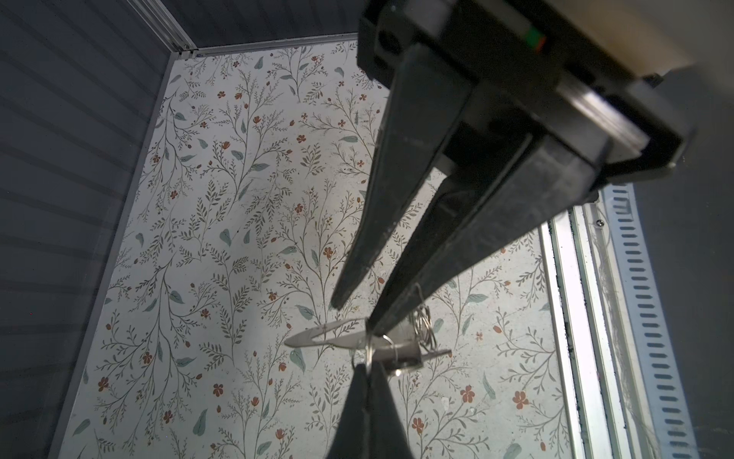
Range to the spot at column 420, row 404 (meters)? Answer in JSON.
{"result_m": 0.338}
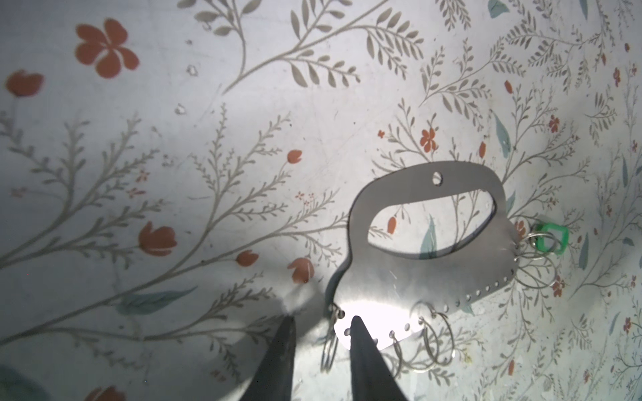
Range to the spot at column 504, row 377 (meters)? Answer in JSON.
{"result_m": 0.163}
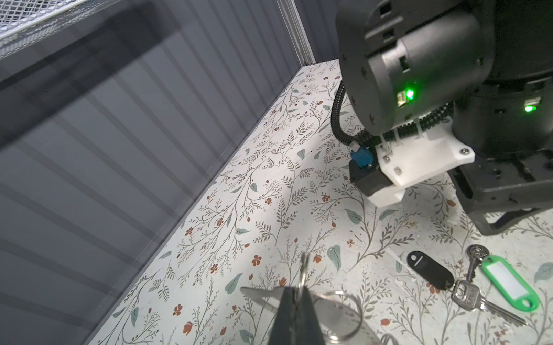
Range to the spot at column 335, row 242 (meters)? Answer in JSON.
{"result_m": 0.319}
